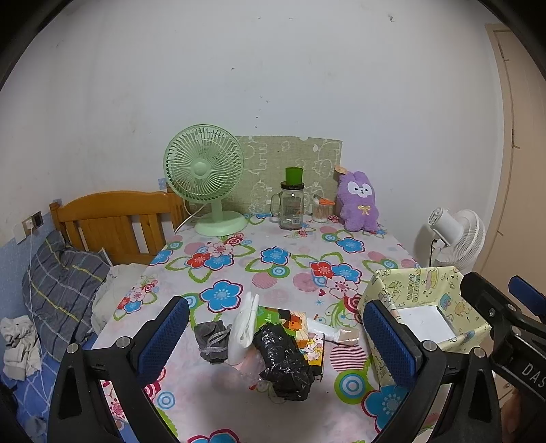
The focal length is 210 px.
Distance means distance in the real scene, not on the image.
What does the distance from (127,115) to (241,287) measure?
78.4 cm

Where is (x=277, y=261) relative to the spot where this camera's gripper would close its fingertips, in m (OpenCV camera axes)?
(0.005, 0.019, 0.363)

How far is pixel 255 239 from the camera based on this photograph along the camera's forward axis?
588 mm

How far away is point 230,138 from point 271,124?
0.768 ft

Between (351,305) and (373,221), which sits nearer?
(351,305)

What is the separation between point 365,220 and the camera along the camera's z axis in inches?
24.68

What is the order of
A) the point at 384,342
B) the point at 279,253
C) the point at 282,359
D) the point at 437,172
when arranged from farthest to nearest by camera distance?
the point at 437,172 > the point at 279,253 > the point at 282,359 > the point at 384,342

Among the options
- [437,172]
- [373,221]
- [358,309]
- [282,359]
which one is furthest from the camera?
[437,172]

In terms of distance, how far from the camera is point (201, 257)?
19.71 inches

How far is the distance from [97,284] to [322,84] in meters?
1.131

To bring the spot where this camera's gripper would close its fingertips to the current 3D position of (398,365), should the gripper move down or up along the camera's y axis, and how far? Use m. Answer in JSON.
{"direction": "down", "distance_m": 0.018}

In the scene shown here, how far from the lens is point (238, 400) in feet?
0.666

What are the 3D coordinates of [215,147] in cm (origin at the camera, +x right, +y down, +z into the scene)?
(-14.2, -21.6, 45.5)

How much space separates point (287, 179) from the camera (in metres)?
0.599

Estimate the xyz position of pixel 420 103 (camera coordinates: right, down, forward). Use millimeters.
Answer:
(582, -540, 556)

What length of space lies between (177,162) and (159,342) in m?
0.495

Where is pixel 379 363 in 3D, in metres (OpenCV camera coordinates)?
(0.143, 0.172, 0.226)

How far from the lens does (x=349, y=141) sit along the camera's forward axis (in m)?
0.652

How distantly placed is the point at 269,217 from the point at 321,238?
0.219m

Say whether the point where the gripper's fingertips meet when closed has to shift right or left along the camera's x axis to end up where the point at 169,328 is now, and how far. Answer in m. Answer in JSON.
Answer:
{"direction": "left", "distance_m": 0.049}

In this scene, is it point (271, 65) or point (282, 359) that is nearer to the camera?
point (282, 359)

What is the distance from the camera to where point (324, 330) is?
0.289m

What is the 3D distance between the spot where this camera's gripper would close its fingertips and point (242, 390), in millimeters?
188

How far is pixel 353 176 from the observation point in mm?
679

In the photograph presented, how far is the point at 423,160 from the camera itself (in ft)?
2.195

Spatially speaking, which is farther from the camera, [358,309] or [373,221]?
[373,221]

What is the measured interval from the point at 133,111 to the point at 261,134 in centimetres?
52.7
